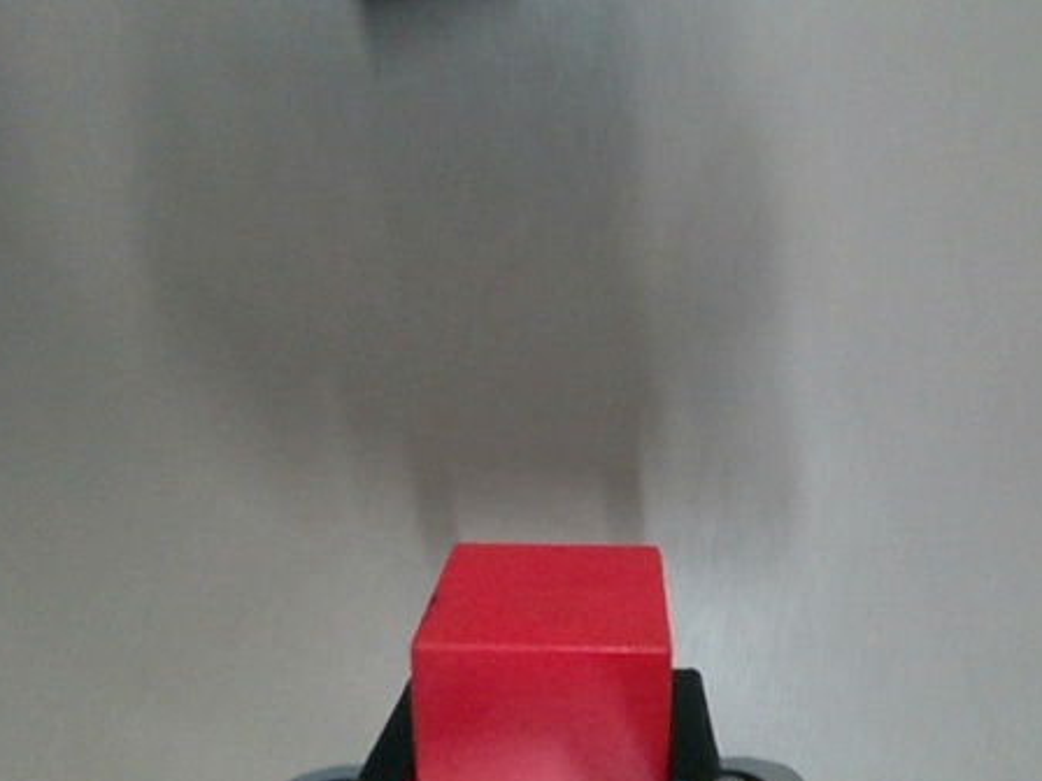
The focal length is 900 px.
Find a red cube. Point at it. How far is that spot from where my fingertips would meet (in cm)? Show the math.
Where the fingertips would meet: pixel (553, 719), depth ≈ 16.4 cm
Red cube: pixel (543, 661), depth ≈ 12.2 cm
Forward = object depth - fingertip depth = 12.2 - 16.4 = -4.2 cm
Right of the fingertips ≈ 0.1 cm
Down from the fingertips ≈ -2.3 cm
Distance = √(forward² + right² + down²) = √((-4.2)² + 0.1² + (-2.3)²) = 4.8 cm
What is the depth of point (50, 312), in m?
0.20
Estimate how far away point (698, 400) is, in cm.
20.4
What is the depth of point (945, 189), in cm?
20.1
